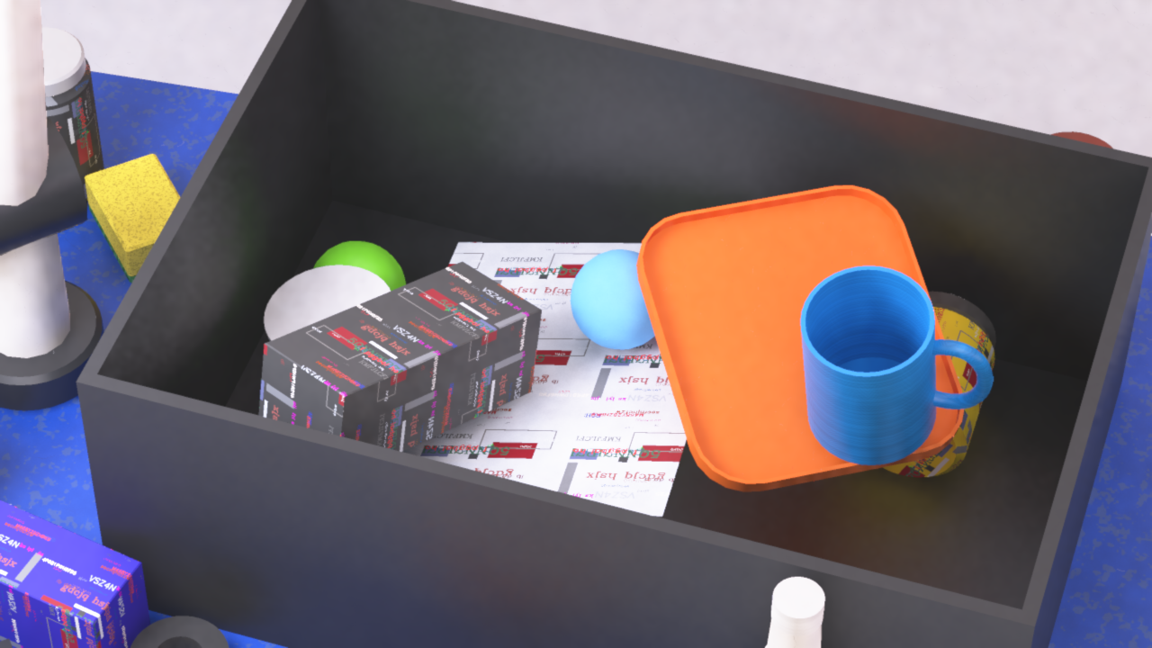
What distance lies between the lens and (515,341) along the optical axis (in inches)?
83.41

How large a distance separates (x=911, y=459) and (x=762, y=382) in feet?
0.353

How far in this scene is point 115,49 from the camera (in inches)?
140.29

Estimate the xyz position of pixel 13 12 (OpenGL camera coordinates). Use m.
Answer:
(-0.342, 0.189, -1.978)

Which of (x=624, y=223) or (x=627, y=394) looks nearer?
(x=627, y=394)

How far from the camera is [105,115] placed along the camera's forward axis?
2471mm

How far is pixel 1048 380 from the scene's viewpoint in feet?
7.531

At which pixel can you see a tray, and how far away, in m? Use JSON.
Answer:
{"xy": [749, 326], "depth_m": 2.133}

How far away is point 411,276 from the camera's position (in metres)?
2.357

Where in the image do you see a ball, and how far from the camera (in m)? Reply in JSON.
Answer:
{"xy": [611, 301], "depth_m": 2.139}

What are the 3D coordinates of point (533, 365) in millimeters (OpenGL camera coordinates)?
(-28, -28, -2146)

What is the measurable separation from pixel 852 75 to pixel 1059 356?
1293mm

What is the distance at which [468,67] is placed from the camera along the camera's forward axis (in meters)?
2.263

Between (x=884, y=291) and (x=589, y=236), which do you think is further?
(x=589, y=236)

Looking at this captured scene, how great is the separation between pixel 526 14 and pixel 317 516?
1.653 m

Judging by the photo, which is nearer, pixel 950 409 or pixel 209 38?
pixel 950 409

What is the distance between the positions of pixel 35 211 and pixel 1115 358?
0.713m

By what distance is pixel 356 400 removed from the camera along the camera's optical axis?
2.022 m

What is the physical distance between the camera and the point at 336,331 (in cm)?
207.2
